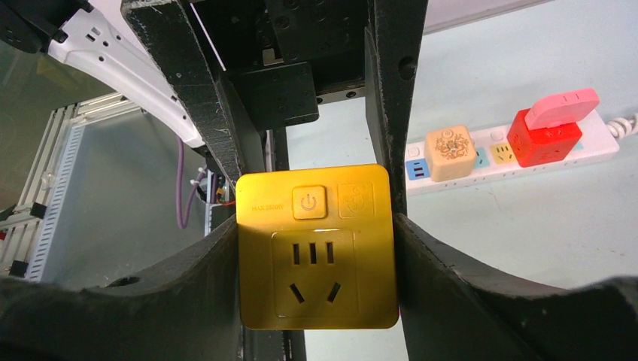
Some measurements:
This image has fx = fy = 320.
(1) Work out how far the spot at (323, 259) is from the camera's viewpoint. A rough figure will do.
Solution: 5 inches
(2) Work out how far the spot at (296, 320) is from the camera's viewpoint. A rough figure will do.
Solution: 5 inches
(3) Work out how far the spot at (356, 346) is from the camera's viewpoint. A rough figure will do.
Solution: 17 inches
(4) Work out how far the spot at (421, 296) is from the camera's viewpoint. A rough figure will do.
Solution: 4 inches
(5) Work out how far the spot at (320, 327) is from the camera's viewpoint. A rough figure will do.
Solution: 5 inches
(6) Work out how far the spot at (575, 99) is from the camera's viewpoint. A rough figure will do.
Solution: 14 inches
